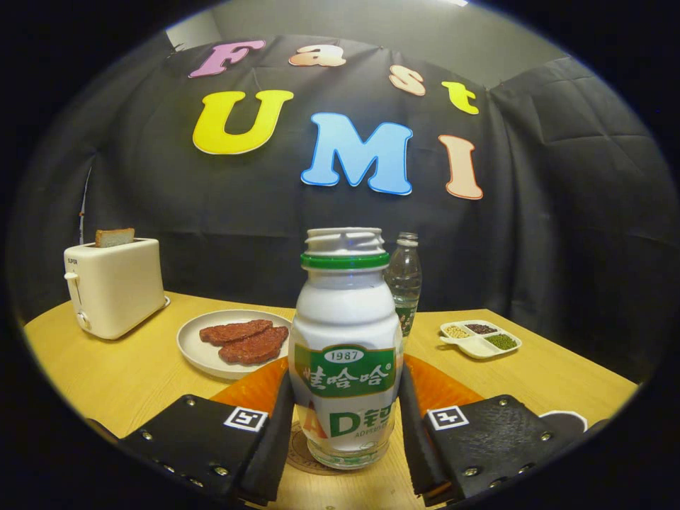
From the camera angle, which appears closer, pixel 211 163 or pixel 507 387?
pixel 507 387

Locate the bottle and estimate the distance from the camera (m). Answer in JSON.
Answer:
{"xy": [345, 355], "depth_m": 0.085}

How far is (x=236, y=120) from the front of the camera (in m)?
0.556

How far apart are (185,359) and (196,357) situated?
0.020m

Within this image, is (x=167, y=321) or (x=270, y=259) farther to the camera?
(x=270, y=259)

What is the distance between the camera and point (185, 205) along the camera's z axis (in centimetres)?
54.6

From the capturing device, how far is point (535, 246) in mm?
676

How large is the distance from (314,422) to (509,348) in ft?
1.218

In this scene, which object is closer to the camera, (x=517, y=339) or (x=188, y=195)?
(x=517, y=339)

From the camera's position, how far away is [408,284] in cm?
25.9

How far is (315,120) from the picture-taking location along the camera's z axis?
2.023 ft

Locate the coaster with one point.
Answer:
(302, 453)

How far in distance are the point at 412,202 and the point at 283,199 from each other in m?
0.398

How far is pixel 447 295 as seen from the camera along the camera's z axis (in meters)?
0.756

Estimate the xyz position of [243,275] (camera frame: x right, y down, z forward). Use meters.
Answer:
(-0.271, 0.064, 0.608)

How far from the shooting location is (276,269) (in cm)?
62.8

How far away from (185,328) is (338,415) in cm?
26.5

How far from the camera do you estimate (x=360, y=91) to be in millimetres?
636

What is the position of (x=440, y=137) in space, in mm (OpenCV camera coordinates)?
(368, -510, 706)
